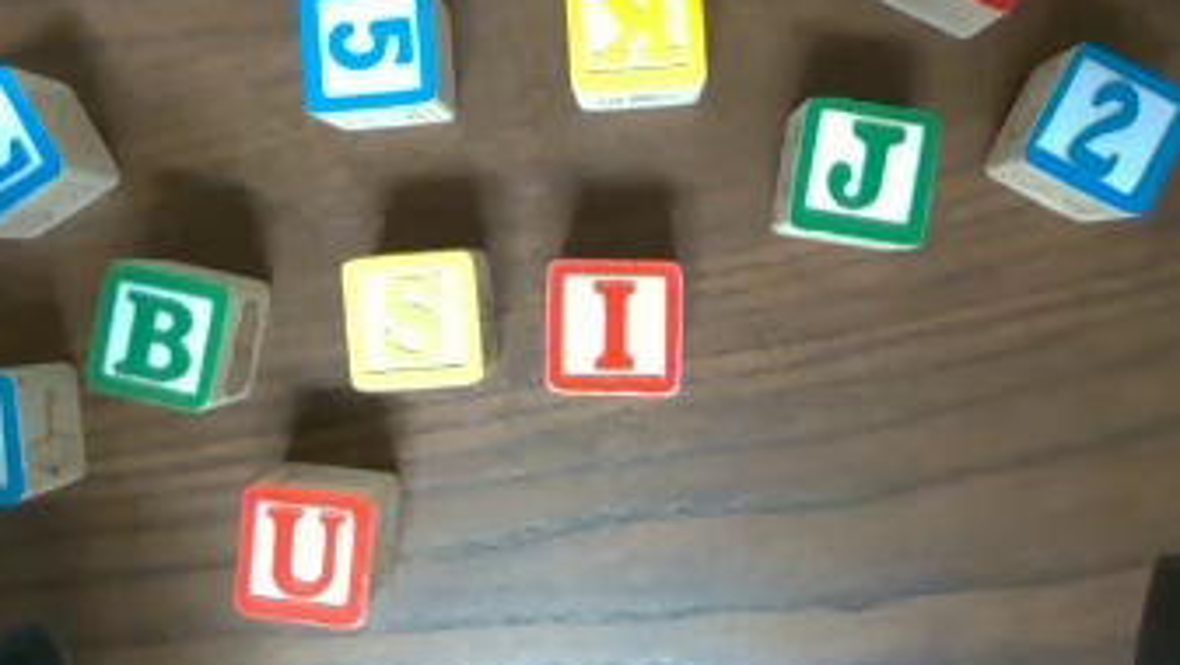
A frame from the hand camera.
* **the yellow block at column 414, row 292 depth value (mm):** 257
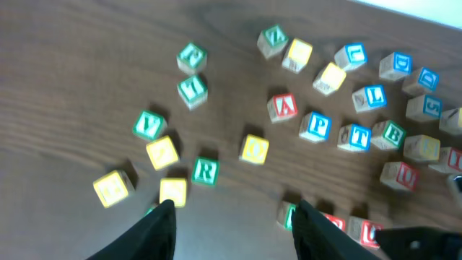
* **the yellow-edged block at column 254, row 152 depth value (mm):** 300
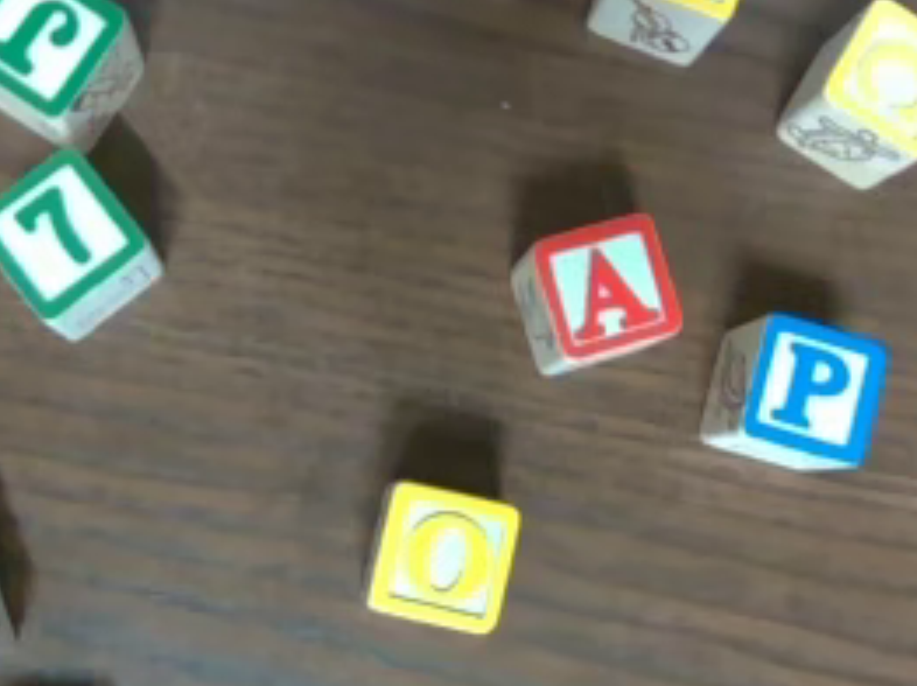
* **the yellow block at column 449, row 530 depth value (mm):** 258
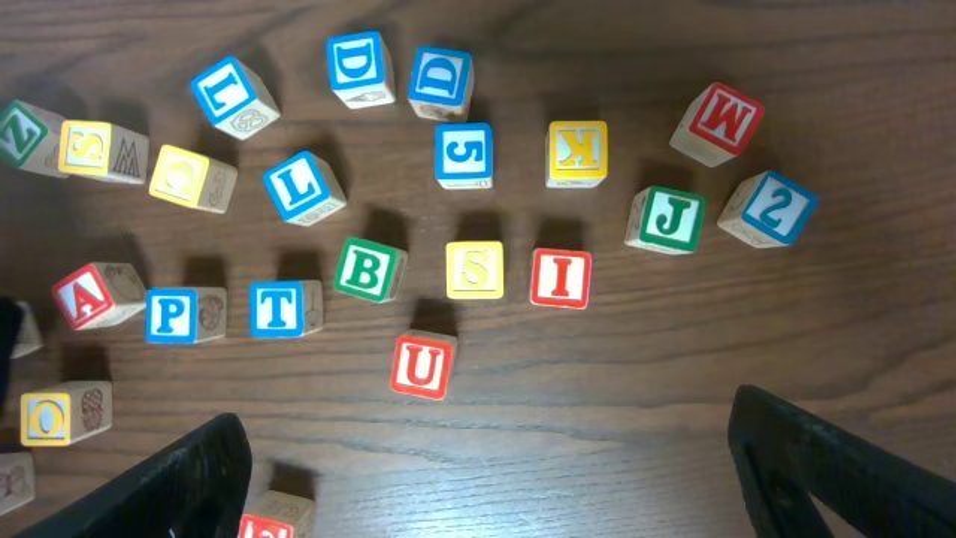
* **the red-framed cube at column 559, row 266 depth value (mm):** 254
